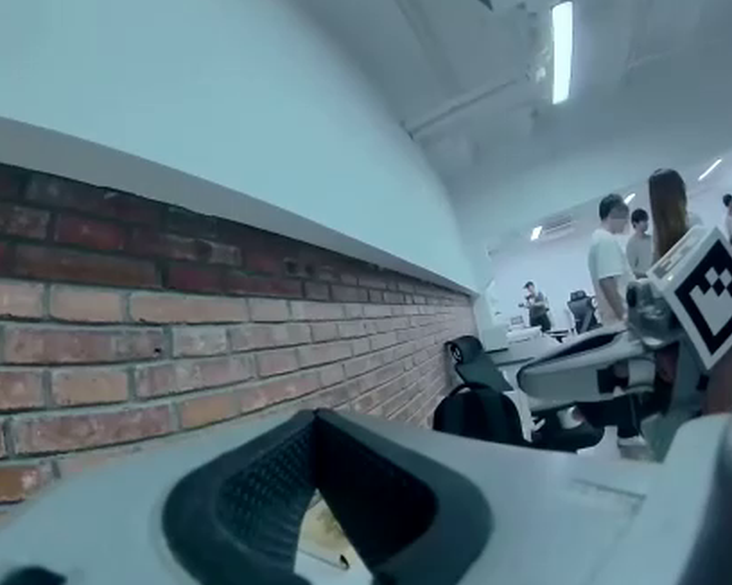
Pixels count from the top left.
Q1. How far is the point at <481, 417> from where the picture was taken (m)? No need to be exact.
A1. 0.90

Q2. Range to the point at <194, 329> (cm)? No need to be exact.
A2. 40

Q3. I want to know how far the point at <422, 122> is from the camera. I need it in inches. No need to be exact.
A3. 82

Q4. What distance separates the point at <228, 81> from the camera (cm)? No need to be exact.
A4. 41

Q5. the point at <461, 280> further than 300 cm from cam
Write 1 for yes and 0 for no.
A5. 0

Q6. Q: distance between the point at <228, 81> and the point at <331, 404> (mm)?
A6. 787

